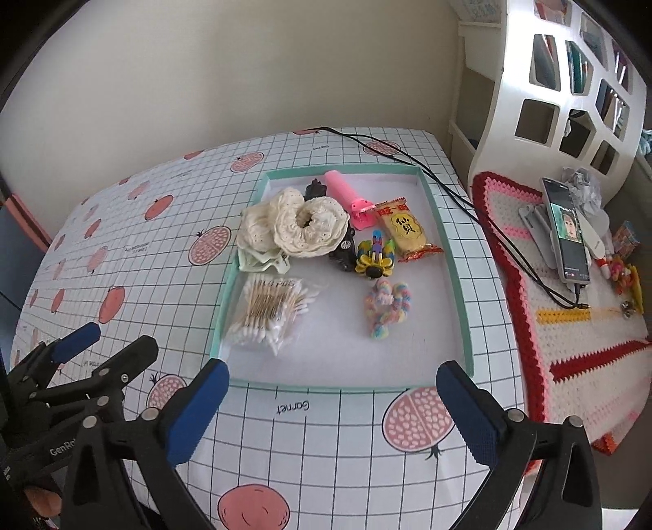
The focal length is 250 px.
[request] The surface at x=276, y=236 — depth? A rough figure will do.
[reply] about 22 cm
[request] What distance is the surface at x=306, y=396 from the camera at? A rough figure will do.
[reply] about 21 cm
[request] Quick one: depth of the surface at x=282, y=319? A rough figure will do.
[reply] about 22 cm
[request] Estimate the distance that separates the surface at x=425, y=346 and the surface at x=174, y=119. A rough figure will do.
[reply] about 76 cm
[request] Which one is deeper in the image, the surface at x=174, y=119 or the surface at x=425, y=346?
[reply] the surface at x=174, y=119
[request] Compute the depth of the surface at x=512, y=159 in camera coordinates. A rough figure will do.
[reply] about 27 cm
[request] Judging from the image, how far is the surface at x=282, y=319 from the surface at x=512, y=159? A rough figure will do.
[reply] about 39 cm
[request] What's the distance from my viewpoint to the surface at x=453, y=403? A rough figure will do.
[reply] about 8 cm
